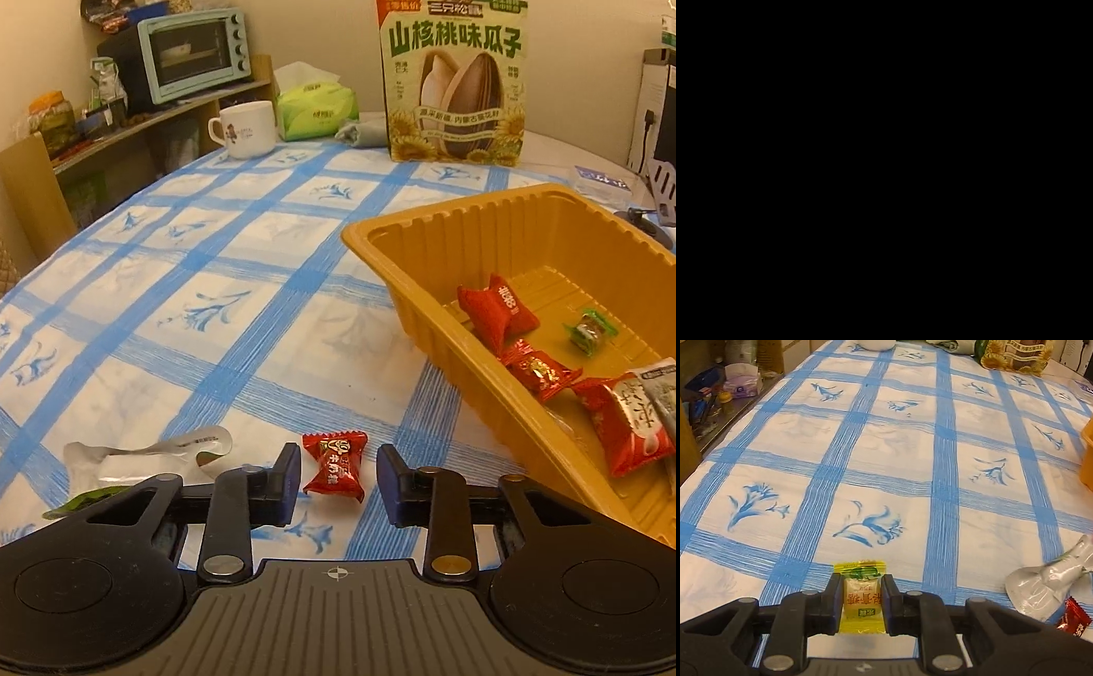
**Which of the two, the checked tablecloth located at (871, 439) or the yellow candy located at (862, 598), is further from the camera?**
The checked tablecloth.

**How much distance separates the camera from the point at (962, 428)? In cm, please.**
37.4 cm.

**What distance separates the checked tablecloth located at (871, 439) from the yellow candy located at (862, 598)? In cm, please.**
23.2 cm.

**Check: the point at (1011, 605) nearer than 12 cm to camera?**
No.

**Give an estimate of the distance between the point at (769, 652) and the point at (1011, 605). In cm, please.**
21.0 cm.

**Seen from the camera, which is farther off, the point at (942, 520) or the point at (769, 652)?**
The point at (942, 520).

